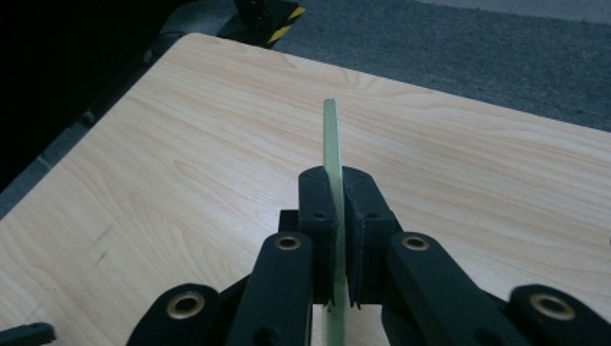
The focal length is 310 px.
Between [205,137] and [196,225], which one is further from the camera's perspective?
[205,137]

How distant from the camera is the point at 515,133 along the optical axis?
26.0 centimetres

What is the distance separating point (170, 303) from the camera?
5.6 cm

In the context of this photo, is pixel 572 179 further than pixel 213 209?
No

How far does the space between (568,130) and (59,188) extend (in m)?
0.518

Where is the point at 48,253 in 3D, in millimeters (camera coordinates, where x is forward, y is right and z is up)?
(324, -268, -84)

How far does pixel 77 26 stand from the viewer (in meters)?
1.124

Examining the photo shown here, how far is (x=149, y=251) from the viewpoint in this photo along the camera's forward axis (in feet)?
0.961

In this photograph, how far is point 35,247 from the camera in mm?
332

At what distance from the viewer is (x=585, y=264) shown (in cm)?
20.4

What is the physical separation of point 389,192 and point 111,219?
11.05 inches

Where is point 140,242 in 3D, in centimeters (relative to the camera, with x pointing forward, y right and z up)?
(30.0, -15.8, -6.8)

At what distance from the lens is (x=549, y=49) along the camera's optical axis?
980mm

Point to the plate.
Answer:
(332, 142)

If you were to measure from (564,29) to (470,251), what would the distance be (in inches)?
46.38

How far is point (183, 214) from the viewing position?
0.305 meters

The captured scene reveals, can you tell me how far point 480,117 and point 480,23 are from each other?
106.3 cm

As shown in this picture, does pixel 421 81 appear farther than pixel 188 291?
Yes
